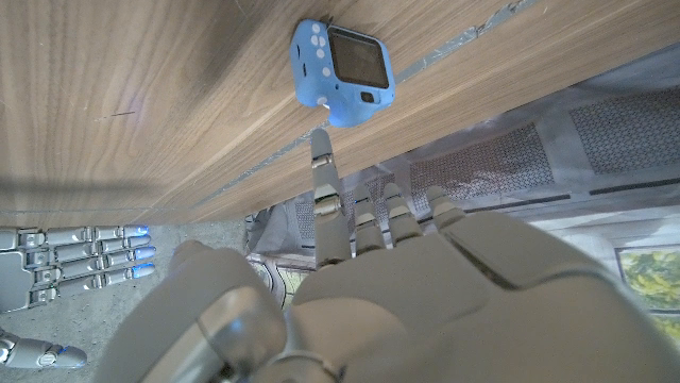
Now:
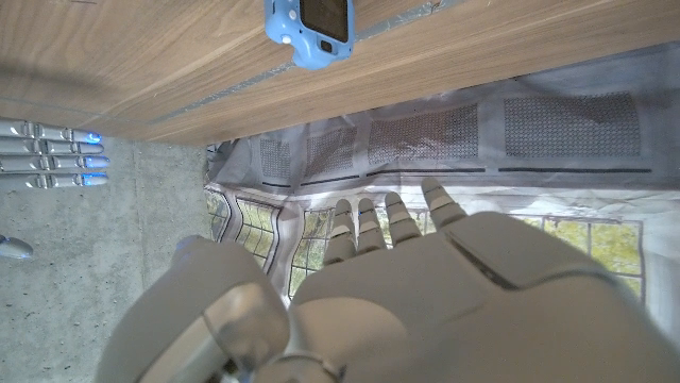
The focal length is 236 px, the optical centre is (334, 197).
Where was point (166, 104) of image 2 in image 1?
[205, 188]
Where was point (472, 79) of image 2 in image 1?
[521, 98]
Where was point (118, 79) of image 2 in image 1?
[161, 174]
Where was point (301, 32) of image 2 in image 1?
[337, 88]
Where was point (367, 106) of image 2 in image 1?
[401, 150]
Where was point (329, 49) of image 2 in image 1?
[371, 99]
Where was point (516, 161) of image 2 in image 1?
[613, 178]
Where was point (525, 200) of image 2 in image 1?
[645, 227]
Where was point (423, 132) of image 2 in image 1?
[474, 165]
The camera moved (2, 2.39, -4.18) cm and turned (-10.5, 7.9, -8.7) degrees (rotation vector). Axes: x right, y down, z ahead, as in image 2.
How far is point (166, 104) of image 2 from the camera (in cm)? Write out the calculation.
In image 1: (205, 188)
Lens distortion: small, but non-square pixels can throw off triangulation
Depth by eye ≈ 46.9 cm
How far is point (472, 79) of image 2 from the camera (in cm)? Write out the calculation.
In image 1: (521, 98)
Lens distortion: small, but non-square pixels can throw off triangulation
Depth by eye ≈ 42.9 cm
